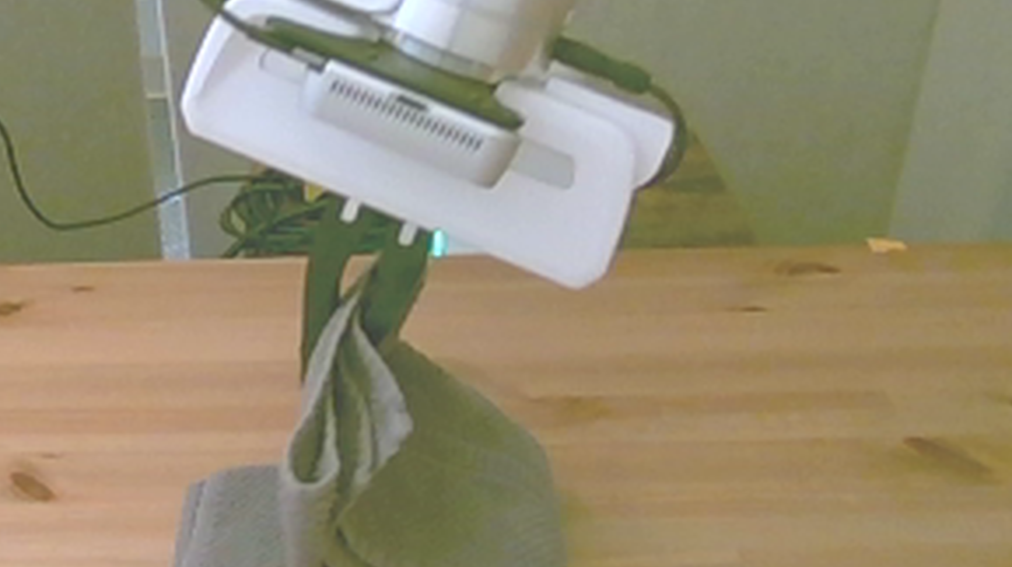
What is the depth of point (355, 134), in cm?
59.4
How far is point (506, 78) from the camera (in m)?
0.560
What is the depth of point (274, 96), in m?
0.596
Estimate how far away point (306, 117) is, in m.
0.596
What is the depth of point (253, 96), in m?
0.598
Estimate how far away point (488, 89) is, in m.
0.580
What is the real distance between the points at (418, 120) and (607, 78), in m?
0.081
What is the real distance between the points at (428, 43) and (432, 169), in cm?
6.2
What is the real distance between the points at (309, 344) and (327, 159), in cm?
9.0
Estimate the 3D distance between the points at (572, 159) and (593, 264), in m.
0.046
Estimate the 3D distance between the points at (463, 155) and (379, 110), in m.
0.041
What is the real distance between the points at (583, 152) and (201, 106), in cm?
16.5
